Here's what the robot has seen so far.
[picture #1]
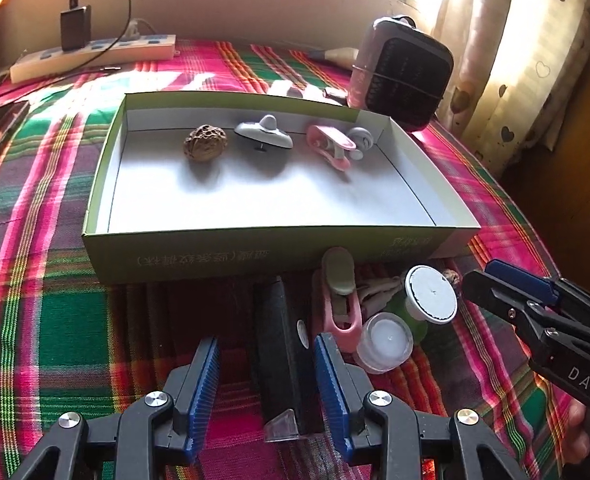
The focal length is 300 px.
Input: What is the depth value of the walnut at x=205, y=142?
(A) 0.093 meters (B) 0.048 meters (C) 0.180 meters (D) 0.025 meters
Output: (C) 0.180 meters
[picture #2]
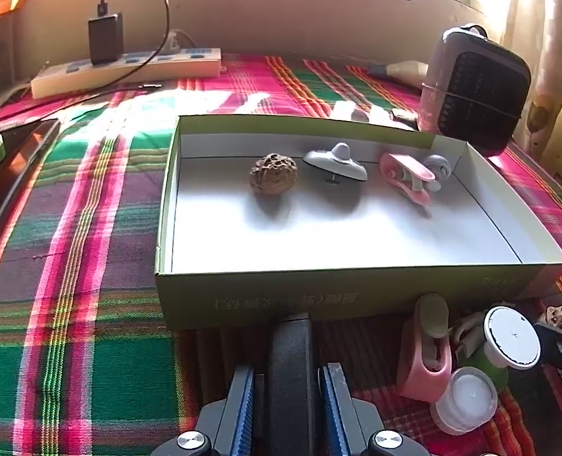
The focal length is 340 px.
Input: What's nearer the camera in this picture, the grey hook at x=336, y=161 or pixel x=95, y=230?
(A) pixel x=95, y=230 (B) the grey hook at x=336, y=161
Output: (A) pixel x=95, y=230
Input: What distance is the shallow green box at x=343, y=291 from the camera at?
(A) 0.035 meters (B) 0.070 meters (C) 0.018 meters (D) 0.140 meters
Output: (D) 0.140 meters
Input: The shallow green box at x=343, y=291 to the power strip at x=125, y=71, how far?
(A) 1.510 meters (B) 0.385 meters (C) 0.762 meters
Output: (B) 0.385 meters
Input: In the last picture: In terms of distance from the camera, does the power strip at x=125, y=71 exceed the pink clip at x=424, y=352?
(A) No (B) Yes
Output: (B) Yes
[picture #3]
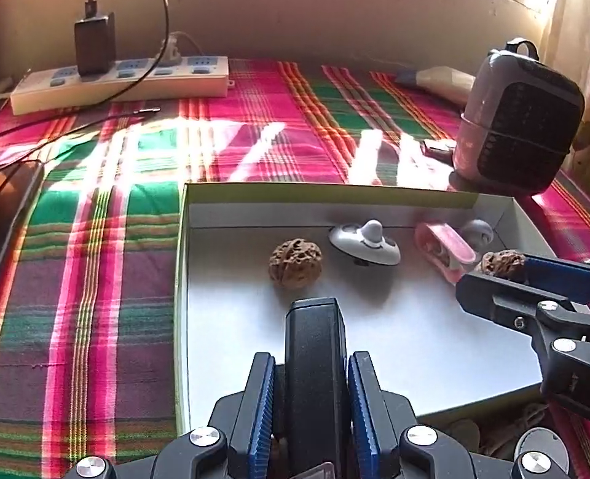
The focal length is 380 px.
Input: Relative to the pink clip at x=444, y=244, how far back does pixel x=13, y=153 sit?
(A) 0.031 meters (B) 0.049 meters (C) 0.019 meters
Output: (B) 0.049 meters
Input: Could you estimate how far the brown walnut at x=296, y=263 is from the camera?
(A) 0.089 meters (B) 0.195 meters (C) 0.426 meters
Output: (B) 0.195 meters
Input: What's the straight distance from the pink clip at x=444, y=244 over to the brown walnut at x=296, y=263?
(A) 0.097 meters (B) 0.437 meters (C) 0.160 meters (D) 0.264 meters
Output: (A) 0.097 meters
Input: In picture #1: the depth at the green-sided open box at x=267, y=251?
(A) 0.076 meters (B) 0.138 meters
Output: (B) 0.138 meters
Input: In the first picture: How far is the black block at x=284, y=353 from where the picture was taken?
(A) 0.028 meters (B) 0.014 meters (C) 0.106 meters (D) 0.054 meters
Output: (C) 0.106 meters
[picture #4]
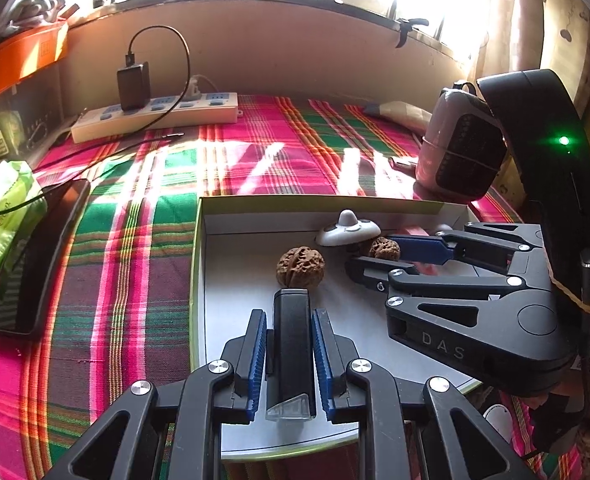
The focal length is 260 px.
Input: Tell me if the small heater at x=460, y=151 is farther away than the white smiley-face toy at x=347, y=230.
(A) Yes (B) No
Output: (A) Yes
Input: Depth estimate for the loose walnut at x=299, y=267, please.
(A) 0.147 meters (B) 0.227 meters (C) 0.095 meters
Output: (A) 0.147 meters
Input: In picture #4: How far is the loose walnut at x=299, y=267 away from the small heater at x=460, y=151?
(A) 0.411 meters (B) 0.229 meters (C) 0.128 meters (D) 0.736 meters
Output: (B) 0.229 meters
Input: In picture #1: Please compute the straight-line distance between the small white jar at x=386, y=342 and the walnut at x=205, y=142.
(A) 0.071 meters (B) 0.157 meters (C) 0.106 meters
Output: (B) 0.157 meters
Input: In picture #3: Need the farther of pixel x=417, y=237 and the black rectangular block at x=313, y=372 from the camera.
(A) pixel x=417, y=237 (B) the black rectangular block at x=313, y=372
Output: (A) pixel x=417, y=237
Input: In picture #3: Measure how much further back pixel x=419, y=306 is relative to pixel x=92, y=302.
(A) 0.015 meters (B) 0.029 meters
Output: (B) 0.029 meters
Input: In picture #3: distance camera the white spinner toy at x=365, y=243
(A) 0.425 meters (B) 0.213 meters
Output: (B) 0.213 meters
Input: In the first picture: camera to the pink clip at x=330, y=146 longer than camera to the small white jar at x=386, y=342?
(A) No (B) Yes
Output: (B) Yes
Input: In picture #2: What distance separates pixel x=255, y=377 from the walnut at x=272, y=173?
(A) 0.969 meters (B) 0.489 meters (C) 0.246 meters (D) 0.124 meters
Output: (D) 0.124 meters
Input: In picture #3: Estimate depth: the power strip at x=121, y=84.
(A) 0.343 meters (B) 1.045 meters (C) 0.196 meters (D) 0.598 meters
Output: (A) 0.343 meters
